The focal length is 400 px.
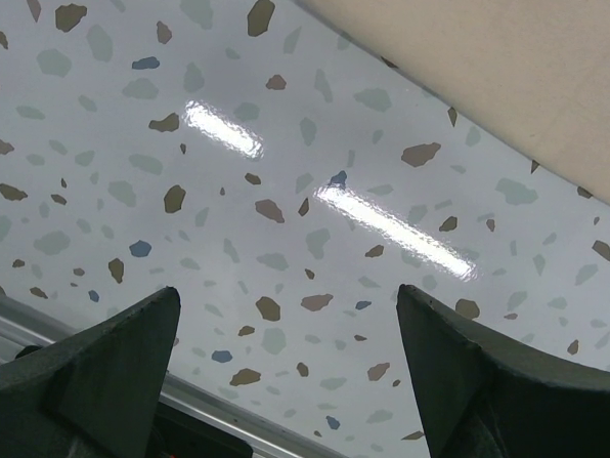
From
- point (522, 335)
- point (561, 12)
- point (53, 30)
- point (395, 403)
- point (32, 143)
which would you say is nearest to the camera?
point (561, 12)

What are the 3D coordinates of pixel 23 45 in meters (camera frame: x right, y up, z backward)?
(-0.160, 0.104, -0.226)

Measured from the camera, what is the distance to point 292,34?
0.696 ft

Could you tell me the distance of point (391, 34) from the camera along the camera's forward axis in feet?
0.682

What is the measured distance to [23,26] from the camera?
222mm

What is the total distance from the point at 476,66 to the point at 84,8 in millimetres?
214

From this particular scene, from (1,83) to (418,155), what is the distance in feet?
0.816

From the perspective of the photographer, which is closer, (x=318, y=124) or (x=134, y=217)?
(x=318, y=124)

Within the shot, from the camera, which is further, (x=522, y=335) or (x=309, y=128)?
(x=522, y=335)

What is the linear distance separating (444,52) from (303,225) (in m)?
0.127

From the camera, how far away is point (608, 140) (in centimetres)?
21.6

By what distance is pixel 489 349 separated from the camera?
0.283 ft

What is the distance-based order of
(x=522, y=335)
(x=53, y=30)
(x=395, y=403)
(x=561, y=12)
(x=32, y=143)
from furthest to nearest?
(x=395, y=403), (x=522, y=335), (x=32, y=143), (x=53, y=30), (x=561, y=12)

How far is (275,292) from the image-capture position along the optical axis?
0.901 ft

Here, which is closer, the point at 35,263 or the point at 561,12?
the point at 561,12

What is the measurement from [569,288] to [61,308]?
35.5 cm

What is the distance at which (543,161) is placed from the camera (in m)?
0.225

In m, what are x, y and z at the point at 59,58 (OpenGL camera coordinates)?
(-0.140, 0.097, -0.227)

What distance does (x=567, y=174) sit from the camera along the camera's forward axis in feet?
0.740

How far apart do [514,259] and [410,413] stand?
0.473ft

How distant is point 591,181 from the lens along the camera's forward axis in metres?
0.225

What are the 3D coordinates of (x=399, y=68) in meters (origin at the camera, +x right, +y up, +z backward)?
(0.051, 0.087, -0.214)

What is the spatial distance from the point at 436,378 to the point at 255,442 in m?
0.268
